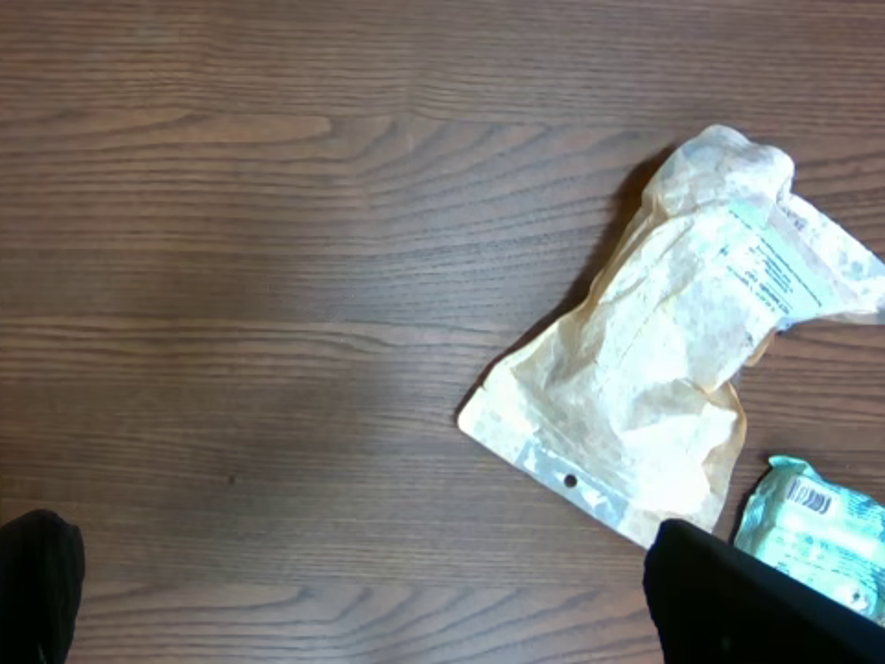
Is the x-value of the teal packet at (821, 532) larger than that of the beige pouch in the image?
yes
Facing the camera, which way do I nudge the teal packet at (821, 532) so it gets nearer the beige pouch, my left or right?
right
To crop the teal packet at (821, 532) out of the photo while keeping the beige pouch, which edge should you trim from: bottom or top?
bottom
